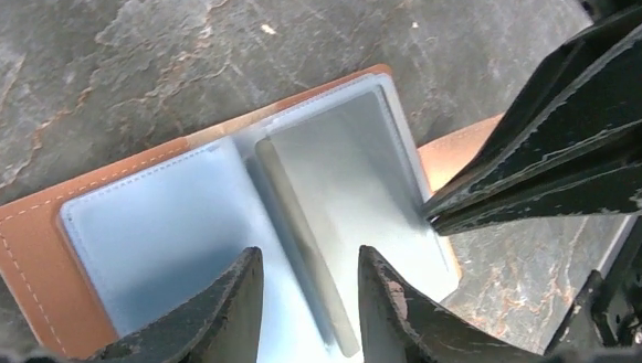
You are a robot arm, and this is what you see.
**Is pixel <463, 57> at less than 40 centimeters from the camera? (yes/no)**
yes

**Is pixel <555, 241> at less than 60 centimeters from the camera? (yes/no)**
yes

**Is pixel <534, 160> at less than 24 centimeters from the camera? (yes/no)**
yes

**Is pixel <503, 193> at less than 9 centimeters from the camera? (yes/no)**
no

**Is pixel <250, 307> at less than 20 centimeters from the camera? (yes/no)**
yes

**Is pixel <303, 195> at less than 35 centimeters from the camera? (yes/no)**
yes

